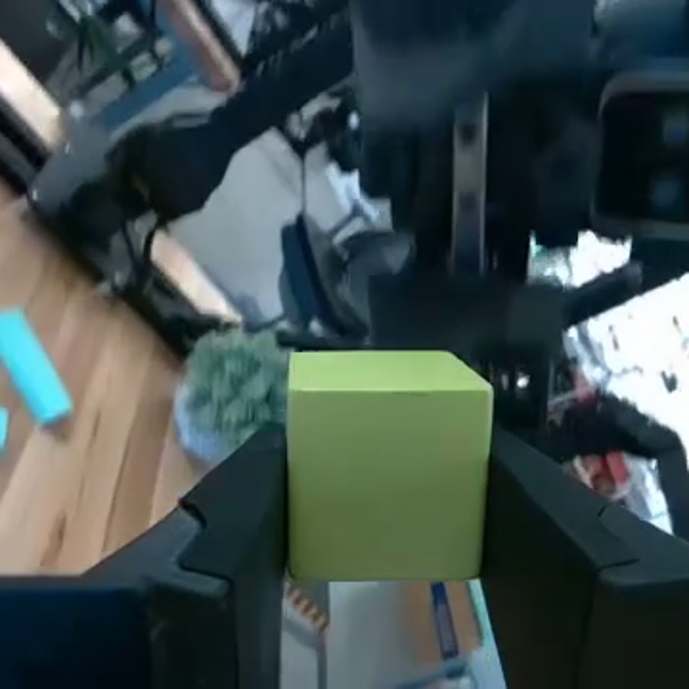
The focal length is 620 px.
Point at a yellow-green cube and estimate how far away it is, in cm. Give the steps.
Position in the image: (387, 466)
Edges: (288, 466), (488, 466)
Span in the image = 488 - 288 = 200 px
Actual span: about 2.9 cm
Distance from the camera = focal length * actual span / span in the image = 620 * 2.9 / 200 = 9.0 cm
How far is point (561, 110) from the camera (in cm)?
17.6
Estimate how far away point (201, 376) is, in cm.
57.1
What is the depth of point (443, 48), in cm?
17.4
